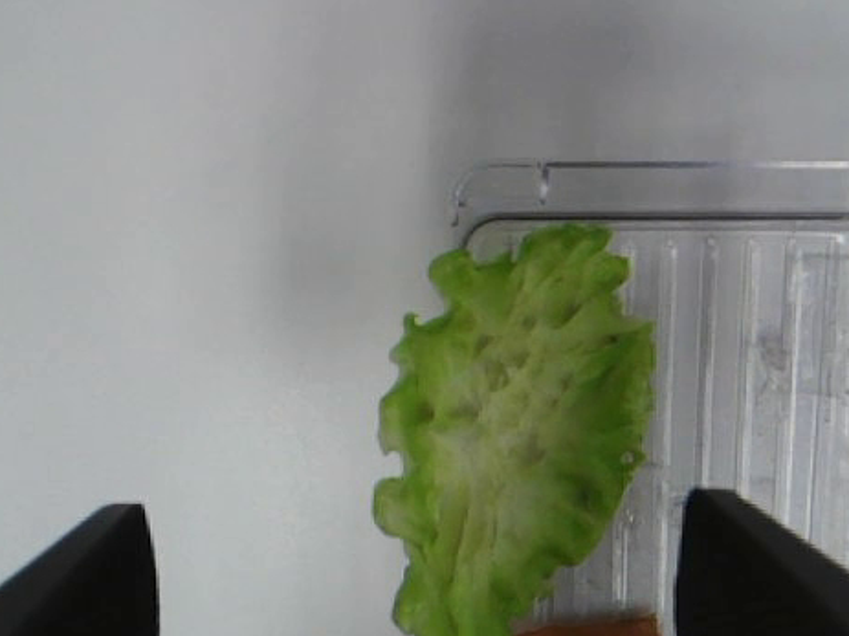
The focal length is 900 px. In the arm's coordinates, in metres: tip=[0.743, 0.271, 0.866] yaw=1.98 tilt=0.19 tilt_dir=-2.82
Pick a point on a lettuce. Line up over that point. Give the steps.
Lettuce: at (514, 413)
Where the gripper would land: (401, 441)
Error right in the picture ≈ 0.029 m
Error up in the picture ≈ -0.007 m, after correcting for the viewing angle (in raw pixels, the point is above the landing spot)
Picture right, in the arm's axes = (cos(yaw), sin(yaw)) = (cos(1.98), sin(1.98)) = (-0.398, 0.917)
Picture up, in the arm's axes = (-sin(yaw), cos(yaw)) = (-0.917, -0.398)
Move = error right × picture right + error up × picture up = 0.029 × (-0.398, 0.917) + (-0.007) × (-0.917, -0.398) = (-0.005, 0.029) m
Target = tip + move = (0.743, 0.271) + (-0.005, 0.029) = (0.738, 0.300) m
Distance to move = √((-0.005)² + 0.029²) = 0.029 m
Lined up before the move (within 0.02 m)? 0.029 ≥ 0.02, so no
